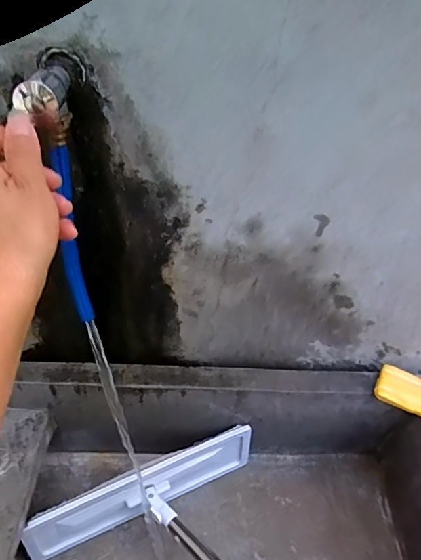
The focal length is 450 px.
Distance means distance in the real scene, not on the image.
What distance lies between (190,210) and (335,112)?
174 mm

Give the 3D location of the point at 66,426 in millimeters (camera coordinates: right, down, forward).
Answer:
(-217, 220, 682)

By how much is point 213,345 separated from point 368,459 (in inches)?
14.64

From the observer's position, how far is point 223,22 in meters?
0.365

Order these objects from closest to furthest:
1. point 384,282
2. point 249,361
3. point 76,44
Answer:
point 76,44 < point 384,282 < point 249,361

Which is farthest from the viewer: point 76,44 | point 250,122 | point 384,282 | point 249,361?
point 249,361

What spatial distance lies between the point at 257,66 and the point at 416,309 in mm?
395

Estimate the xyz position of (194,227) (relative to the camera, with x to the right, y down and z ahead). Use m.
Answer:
(-0.017, -0.058, 0.508)

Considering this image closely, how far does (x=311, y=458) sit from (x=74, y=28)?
700 millimetres

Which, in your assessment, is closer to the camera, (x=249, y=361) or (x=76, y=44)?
(x=76, y=44)

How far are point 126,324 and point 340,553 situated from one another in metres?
0.462

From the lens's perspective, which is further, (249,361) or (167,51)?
(249,361)

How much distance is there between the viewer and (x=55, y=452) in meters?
0.724

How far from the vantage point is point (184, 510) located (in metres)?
0.699

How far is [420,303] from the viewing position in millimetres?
603

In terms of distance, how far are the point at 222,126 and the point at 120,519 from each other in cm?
54.7

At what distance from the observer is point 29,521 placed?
582 millimetres

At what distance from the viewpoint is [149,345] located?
2.112 ft

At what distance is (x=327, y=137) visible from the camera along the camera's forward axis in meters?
0.441

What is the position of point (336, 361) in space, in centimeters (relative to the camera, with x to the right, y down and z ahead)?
(18.9, 12.3, 68.2)

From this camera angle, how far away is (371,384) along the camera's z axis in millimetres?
658

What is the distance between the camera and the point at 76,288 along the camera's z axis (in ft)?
1.548

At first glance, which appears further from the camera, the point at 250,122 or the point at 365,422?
the point at 365,422
